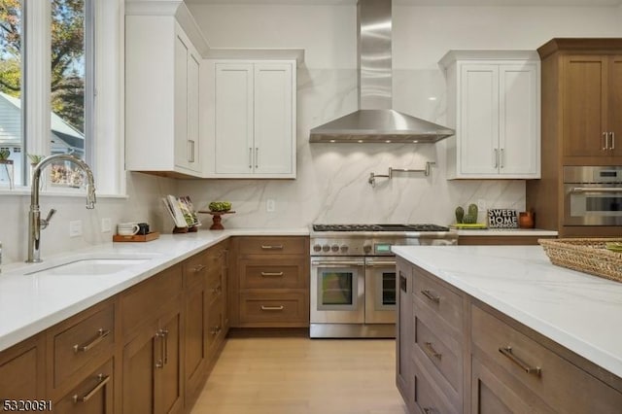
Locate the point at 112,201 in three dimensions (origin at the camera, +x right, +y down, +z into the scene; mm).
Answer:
(-1291, -35, 2520)

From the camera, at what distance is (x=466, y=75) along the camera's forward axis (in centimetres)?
364

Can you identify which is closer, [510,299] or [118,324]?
[510,299]

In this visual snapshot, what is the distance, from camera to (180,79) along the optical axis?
2871mm

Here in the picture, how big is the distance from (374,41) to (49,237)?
10.2ft

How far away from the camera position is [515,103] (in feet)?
11.9

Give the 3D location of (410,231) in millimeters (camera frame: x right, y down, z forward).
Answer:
(845, 210, 3289)

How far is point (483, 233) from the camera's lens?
3.34 metres

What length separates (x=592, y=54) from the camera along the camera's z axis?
333cm

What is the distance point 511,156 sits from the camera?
3.64m

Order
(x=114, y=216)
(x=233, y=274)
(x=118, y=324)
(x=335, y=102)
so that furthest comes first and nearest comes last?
(x=335, y=102)
(x=233, y=274)
(x=114, y=216)
(x=118, y=324)

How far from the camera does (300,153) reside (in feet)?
12.8

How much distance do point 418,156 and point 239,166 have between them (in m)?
1.79

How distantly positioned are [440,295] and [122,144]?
231 centimetres

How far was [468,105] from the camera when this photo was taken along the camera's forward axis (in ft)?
12.0

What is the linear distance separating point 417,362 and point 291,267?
65.9 inches

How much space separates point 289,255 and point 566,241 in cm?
217

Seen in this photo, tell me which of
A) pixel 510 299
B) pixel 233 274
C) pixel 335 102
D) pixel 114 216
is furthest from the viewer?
pixel 335 102

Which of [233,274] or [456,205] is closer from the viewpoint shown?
[233,274]

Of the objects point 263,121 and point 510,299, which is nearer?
point 510,299

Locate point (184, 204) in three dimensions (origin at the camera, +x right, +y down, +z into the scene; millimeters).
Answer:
(-1090, -21, 3334)

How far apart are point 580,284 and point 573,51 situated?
3085mm

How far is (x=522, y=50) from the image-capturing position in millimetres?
3748
